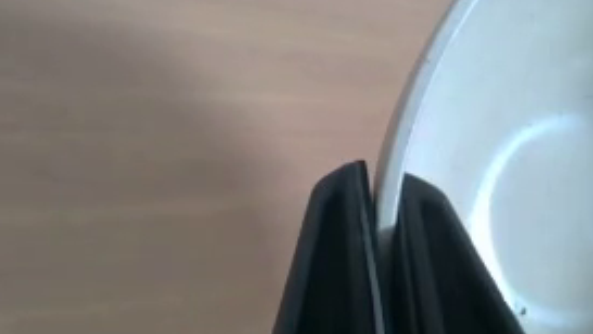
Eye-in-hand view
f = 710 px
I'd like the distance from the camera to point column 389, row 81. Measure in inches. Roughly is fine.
13

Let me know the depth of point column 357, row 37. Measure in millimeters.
332

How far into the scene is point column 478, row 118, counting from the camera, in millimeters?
147

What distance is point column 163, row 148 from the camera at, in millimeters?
244

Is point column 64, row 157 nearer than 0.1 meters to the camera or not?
No

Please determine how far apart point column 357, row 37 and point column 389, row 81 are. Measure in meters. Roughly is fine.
0.03

